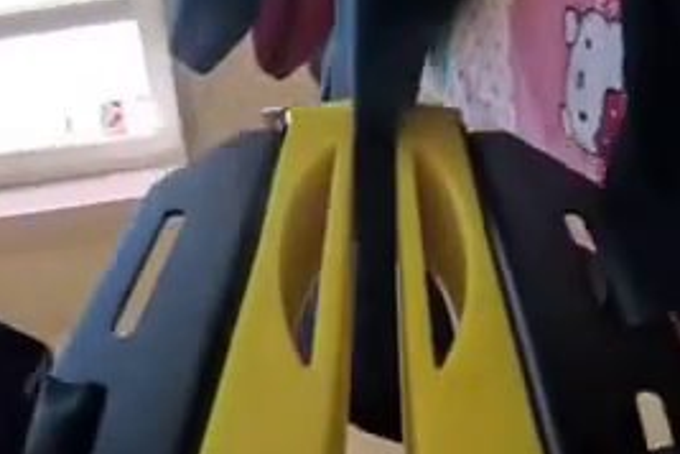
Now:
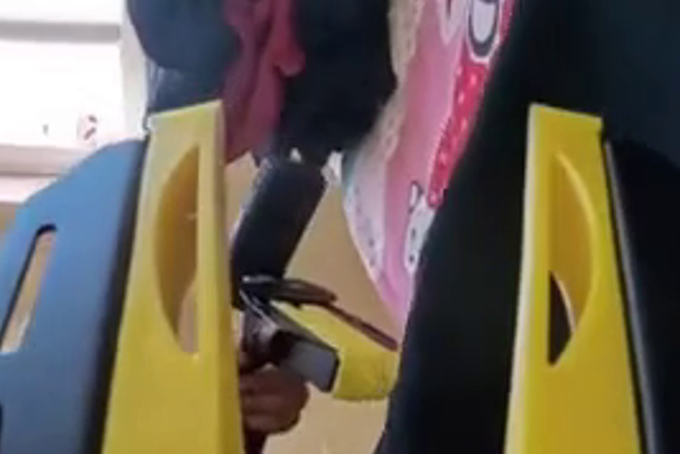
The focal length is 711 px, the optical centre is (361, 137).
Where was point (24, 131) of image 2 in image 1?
[45, 132]
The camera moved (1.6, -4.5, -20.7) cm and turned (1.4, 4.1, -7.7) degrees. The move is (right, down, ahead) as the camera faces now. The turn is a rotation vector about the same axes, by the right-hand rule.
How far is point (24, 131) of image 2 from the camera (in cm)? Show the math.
Match in image 1: (45, 132)
Lens distortion: too large to triangulate
Depth ≈ 167.7 cm
